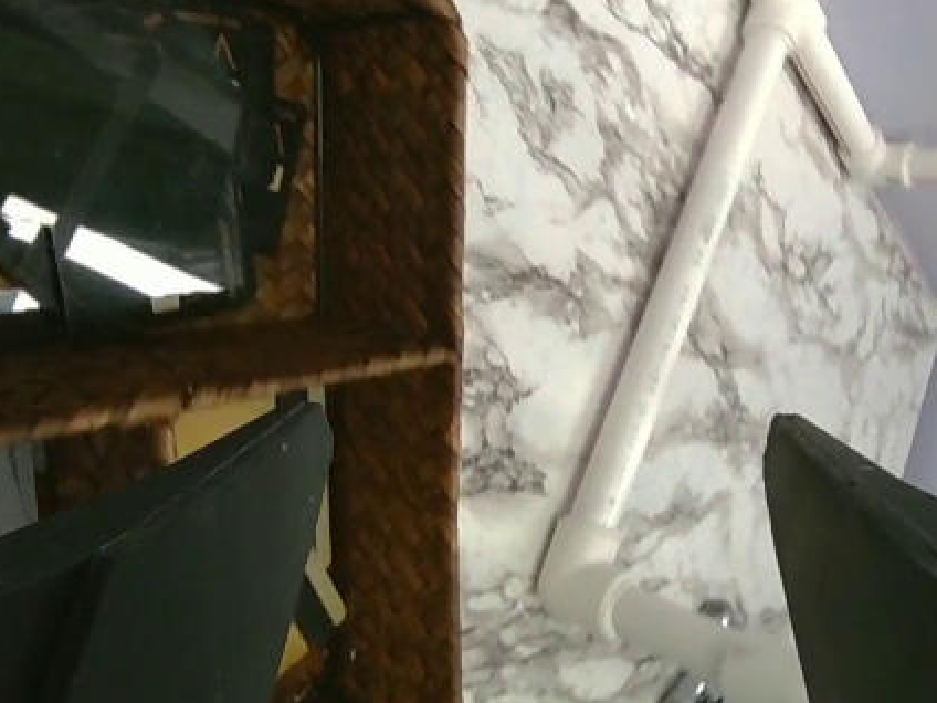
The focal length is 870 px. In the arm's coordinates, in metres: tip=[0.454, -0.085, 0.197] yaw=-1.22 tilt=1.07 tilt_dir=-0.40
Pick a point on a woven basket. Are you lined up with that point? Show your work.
Woven basket: pixel (354, 315)
Where the gripper would land if it went straight down: (104, 329)
Gap right in the image ≈ 0.079 m
Gap up in the image ≈ -0.005 m
Image right, in the arm's axes = (cos(yaw), sin(yaw)) = (cos(-1.22), sin(-1.22)) = (0.344, -0.939)
Image up, in the arm's axes = (-sin(yaw), cos(yaw)) = (0.939, 0.344)
Move = gap right * image right + gap up * image up = 0.079 * (0.344, -0.939) + (-0.005) * (0.939, 0.344) = (0.022, -0.076) m
New position = tip + move = (0.454, -0.085) + (0.022, -0.076) = (0.476, -0.161) m
Length of the move = sqrt(0.022^2 + (-0.076)^2) = 0.079 m
Lined up (within 0.02 m)? 0.079 >= 0.02, so no
